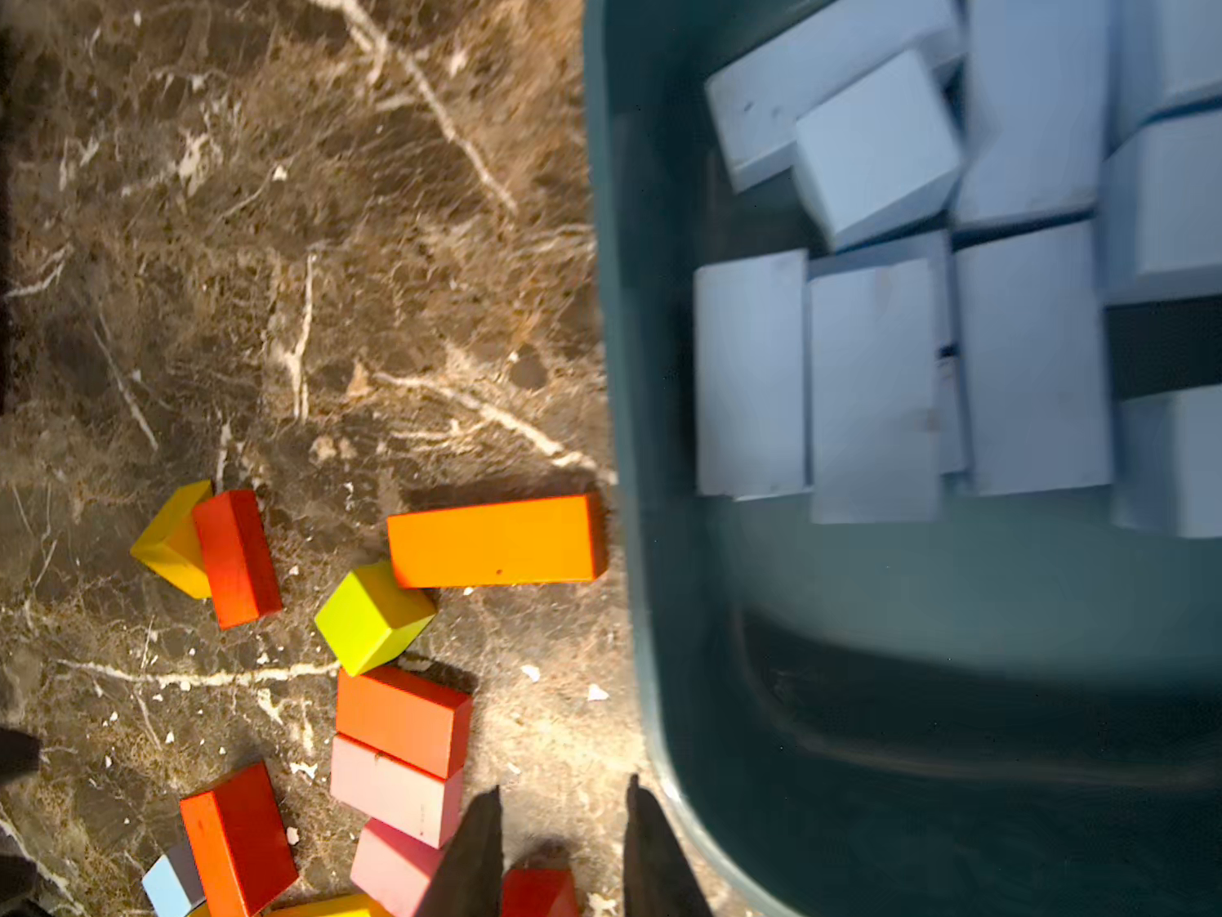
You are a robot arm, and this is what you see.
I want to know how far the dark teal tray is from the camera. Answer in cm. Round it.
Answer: 16
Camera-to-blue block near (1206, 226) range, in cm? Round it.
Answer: 12
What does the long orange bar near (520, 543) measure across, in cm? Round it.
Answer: 3
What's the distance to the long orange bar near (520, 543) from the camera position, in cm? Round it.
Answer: 20
